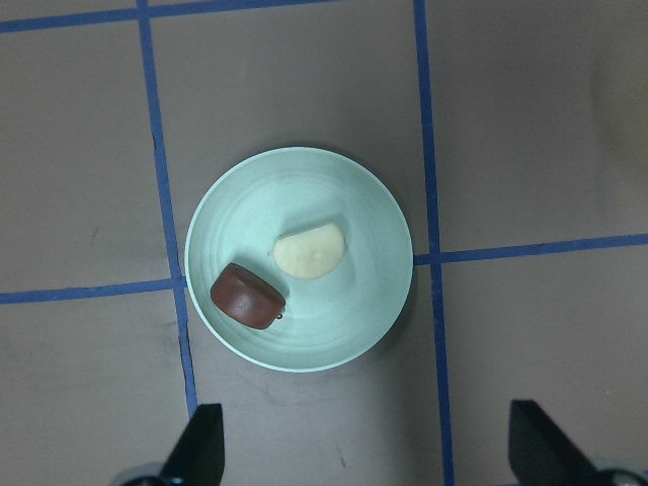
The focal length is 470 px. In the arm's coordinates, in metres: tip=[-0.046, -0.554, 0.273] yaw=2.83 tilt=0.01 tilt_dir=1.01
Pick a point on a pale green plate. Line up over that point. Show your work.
Pale green plate: at (291, 189)
Spot straight below the gripper: (341, 272)
Error right in the picture ~ -0.045 m
Error up in the picture ~ 0.076 m
Picture right, in the arm's axes = (cos(yaw), sin(yaw)) = (cos(2.83), sin(2.83)) = (-0.952, 0.307)
Picture up, in the arm's axes = (-sin(yaw), cos(yaw)) = (-0.307, -0.952)
Move = error right * picture right + error up * picture up = -0.045 * (-0.952, 0.307) + 0.076 * (-0.307, -0.952) = (0.020, -0.086) m
Target = tip + move = (-0.046, -0.554) + (0.020, -0.086) = (-0.026, -0.640) m
Length of the move = sqrt(0.020**2 + (-0.086)**2) = 0.088 m
Lined up already (within 0.02 m)? 0.088 >= 0.02, so no
